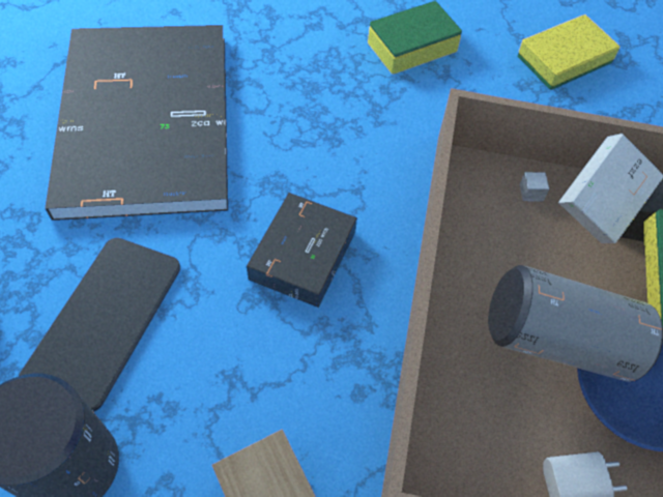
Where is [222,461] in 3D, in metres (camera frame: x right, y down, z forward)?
(-0.079, 0.154, 0.496)

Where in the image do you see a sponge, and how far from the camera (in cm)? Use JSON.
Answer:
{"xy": [568, 52], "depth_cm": 77.6}

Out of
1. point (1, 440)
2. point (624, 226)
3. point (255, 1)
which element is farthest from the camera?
point (255, 1)

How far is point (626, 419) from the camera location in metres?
0.571

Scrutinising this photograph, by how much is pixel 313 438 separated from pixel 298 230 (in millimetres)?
189

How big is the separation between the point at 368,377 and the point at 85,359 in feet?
0.787

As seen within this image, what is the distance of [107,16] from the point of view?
81.6 cm

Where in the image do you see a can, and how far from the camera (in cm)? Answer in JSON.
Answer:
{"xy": [40, 440], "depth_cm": 44.7}

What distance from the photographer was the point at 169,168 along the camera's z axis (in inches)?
26.63

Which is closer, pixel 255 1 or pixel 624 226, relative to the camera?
pixel 624 226

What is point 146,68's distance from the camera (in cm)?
74.5

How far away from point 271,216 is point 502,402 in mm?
279

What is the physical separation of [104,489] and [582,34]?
692 millimetres

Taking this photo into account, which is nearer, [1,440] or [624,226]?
[1,440]

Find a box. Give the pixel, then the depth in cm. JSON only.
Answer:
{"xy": [611, 188], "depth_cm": 60.5}

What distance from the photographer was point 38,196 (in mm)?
679

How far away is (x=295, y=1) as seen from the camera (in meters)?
0.843

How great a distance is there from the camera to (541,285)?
1.663 feet

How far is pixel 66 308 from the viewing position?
0.608 meters

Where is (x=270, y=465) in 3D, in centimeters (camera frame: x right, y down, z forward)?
(-4.4, 15.7, 49.5)
